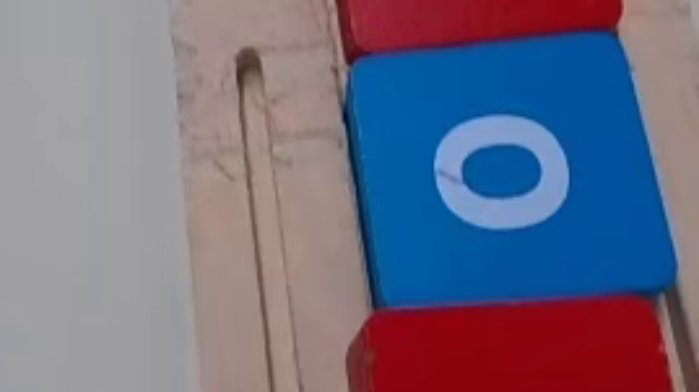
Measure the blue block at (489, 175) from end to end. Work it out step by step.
True size ≈ 3.1 cm
Endpoints: (361, 190), (650, 158)
Apparent size = √((650 − 361)² + (190 − 158)²) = 291 px
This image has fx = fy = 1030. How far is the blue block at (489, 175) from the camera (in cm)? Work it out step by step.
Depth = focal length × true size / apparent size = 1030 × 3.1 / 291 = 11.0 cm
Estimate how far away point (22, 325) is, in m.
0.129
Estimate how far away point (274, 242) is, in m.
0.116
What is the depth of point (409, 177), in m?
0.110
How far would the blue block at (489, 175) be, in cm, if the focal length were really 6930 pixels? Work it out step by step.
Depth = focal length × true size / apparent size = 6930 × 3.1 / 291 = 73.8 cm
